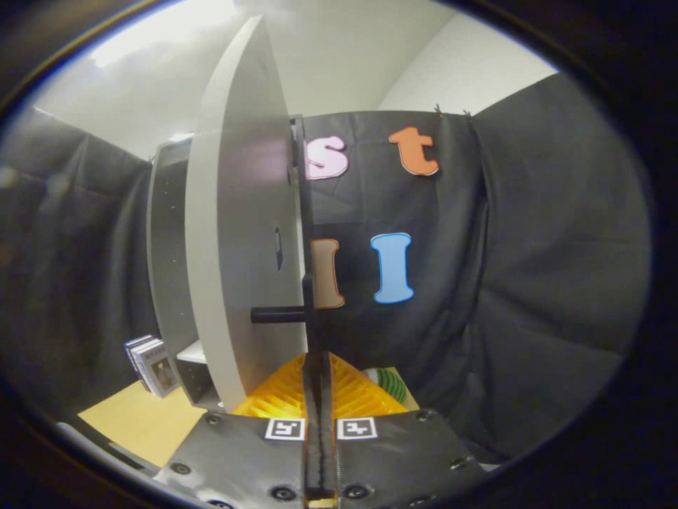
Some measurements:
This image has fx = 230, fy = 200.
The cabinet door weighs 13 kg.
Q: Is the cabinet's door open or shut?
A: The cabinet's door is open.
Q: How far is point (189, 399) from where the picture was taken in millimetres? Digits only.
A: 407
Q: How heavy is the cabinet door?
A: The cabinet door weighs 13 kg.
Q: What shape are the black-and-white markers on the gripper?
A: Roughly square
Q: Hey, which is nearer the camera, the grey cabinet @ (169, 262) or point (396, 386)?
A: grey cabinet @ (169, 262)
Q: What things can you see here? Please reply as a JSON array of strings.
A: ["grey cabinet with a door", "black curtains", "colourful letter cutouts", "books", "yellow-topped surface", "gripper with orange fingers", "square black-and-white markers", "ceiling light"]
